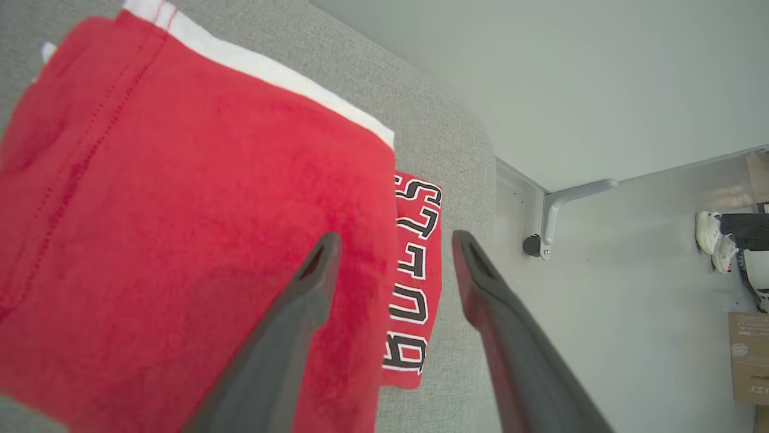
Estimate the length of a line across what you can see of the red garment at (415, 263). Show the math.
Real size ≈ 15.0 cm
Edge pixels: (408, 388), (421, 180)
Size in pixels = √((421 - 408)² + (388 - 180)²) = 208 px
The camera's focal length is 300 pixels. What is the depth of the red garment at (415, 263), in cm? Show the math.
Distance = focal length × real size / size in pixels = 300 × 15.0 / 208 = 21.6 cm
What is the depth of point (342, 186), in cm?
18.8
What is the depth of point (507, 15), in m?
0.475
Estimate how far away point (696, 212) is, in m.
1.645
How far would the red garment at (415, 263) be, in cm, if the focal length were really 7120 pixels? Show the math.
Distance = focal length × real size / size in pixels = 7120 × 15.0 / 208 = 513.5 cm
